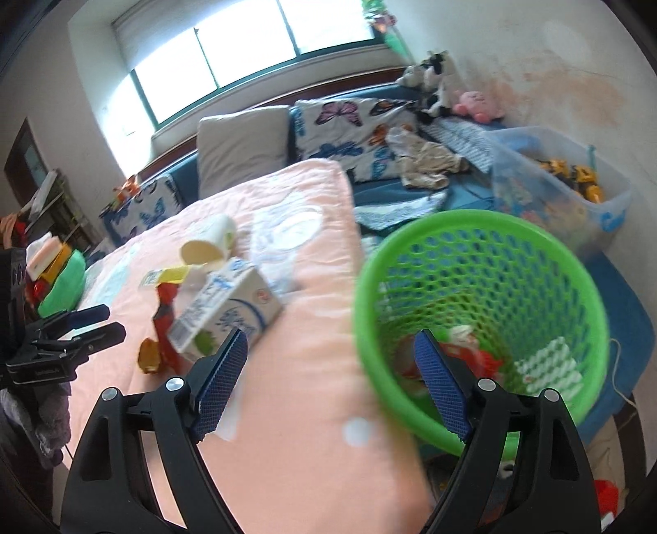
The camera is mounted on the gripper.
Which object has the greater depth, the point at x=325, y=381 or the point at x=455, y=316?
point at x=455, y=316
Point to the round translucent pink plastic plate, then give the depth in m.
not visible
Is a perforated green plastic basket in the frame?
yes
